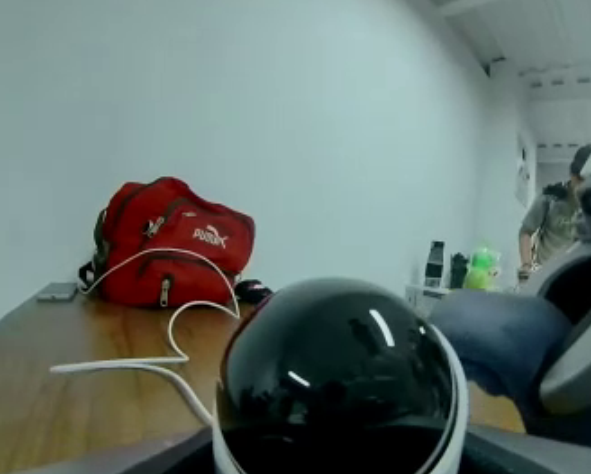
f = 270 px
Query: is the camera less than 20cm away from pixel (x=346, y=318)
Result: yes
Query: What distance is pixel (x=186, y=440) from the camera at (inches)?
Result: Looks like 3.3in.
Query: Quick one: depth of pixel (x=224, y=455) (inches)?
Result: I'd say 3.0in.
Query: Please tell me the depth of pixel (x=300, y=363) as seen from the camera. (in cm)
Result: Somewhere near 8.0cm.
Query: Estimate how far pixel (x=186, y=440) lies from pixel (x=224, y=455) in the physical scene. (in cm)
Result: Close to 1.9cm.
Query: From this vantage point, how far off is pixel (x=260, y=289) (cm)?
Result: Pixel (x=260, y=289) sits about 67.2cm away.
